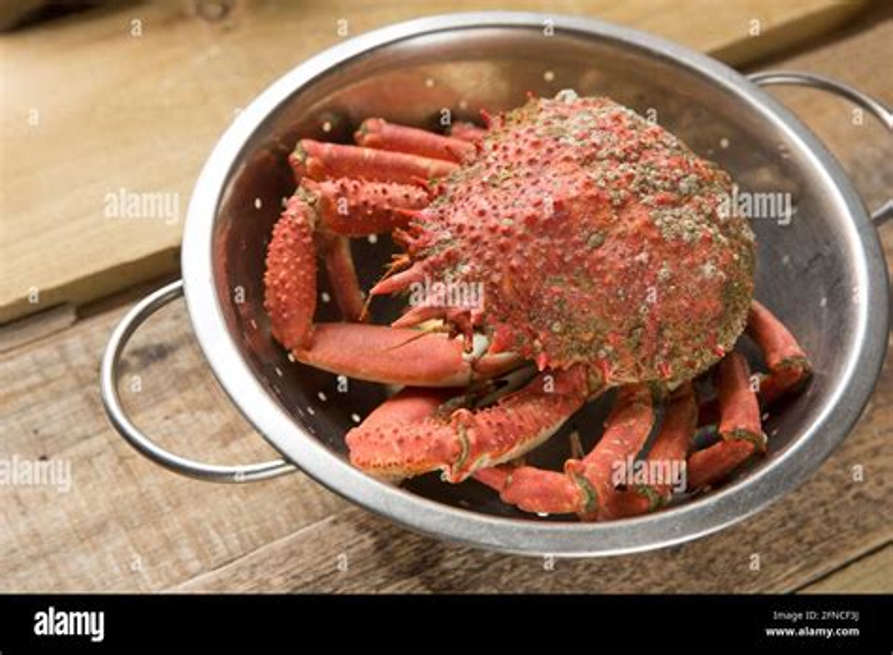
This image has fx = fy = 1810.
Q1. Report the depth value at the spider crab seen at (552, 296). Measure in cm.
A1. It's roughly 72.5 cm from the lens.

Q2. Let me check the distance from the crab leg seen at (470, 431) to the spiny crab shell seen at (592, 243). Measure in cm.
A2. Close to 9.0 cm.

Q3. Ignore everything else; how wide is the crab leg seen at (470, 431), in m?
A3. The crab leg seen at (470, 431): about 0.024 m.

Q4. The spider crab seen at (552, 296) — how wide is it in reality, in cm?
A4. Best guess: 22.4 cm.

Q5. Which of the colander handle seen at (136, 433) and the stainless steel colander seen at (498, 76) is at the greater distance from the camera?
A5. The stainless steel colander sits farther back.

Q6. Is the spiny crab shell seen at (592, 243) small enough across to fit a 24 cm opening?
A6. Yes

